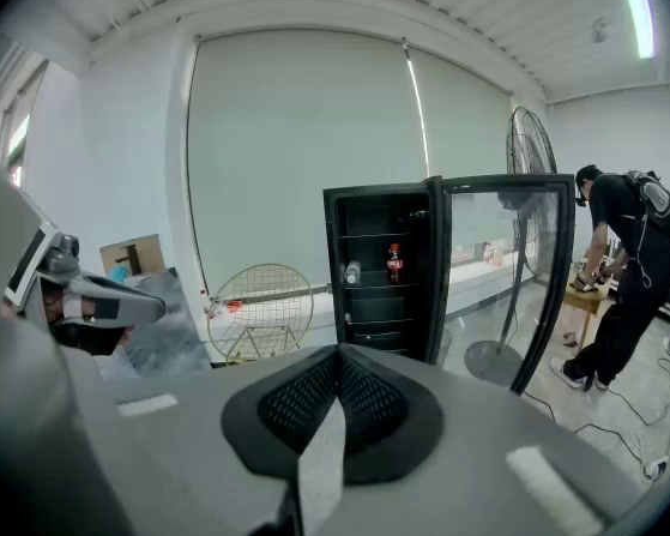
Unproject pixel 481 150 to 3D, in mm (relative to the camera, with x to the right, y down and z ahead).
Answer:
(1413, -1116, 1277)

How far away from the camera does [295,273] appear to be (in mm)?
1257

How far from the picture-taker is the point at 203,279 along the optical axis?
44.55 inches

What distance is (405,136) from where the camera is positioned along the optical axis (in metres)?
1.109

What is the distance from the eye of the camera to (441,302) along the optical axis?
578mm

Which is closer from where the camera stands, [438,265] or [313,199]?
[438,265]

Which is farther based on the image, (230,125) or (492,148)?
(492,148)

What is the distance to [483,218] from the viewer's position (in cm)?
44.3

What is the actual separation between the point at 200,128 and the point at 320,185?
36.63 inches

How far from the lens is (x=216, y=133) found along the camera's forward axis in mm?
901

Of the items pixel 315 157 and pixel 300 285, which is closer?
pixel 315 157

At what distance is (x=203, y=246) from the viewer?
1.084 meters

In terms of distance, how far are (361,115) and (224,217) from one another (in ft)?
3.780

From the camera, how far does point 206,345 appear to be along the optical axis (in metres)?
1.026

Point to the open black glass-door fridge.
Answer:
(335, 279)

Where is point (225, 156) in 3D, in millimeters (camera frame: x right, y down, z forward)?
(-707, -710, 960)

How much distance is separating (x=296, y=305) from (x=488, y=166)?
2176 millimetres

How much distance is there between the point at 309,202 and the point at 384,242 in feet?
1.863

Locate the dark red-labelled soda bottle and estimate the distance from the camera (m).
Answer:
(393, 262), 0.701 m
